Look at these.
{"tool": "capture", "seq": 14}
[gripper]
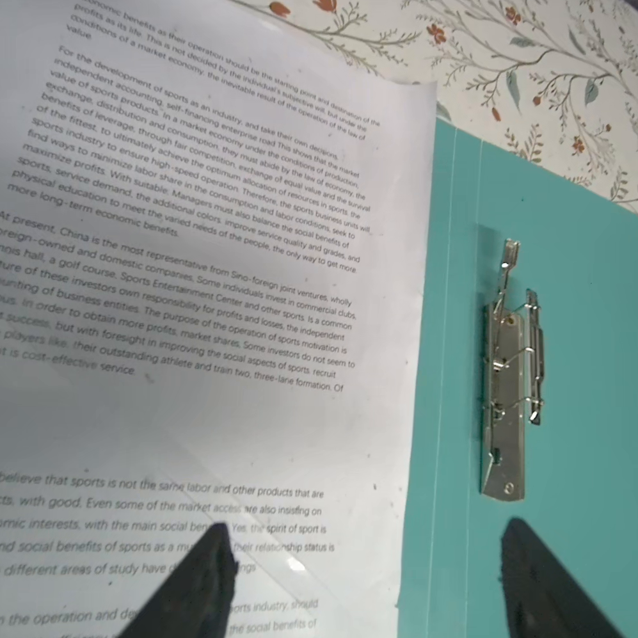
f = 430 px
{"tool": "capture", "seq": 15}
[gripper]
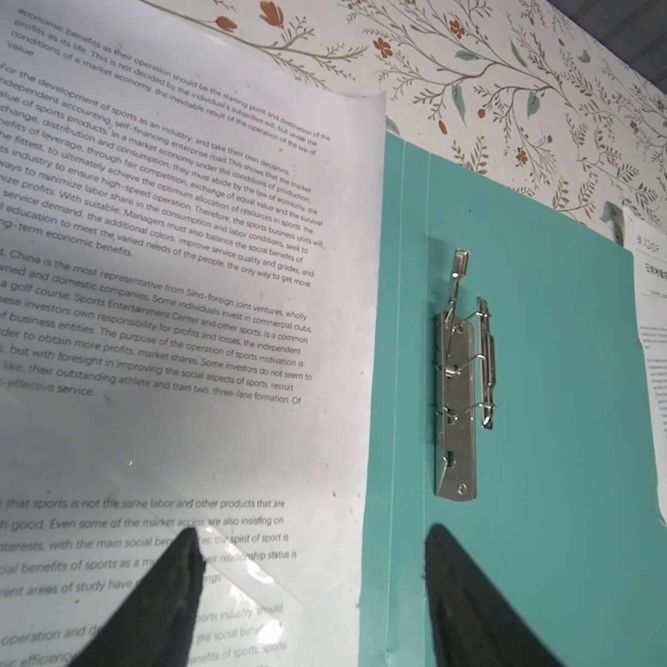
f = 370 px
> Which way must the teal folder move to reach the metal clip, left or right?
left
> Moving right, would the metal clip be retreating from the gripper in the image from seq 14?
Yes.
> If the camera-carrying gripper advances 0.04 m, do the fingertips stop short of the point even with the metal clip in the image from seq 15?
Yes.
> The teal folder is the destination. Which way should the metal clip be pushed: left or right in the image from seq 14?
right
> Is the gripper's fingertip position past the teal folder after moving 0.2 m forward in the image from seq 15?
Yes.
